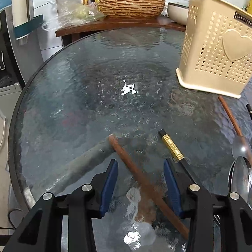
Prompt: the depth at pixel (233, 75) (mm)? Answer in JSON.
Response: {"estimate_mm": 162}

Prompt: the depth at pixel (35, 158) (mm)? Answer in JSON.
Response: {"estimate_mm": 138}

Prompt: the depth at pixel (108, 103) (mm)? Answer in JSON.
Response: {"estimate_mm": 187}

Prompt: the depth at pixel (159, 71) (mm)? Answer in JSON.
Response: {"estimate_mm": 238}

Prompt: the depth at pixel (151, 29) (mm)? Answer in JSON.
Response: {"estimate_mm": 450}

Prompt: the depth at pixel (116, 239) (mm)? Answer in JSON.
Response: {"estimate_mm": 91}

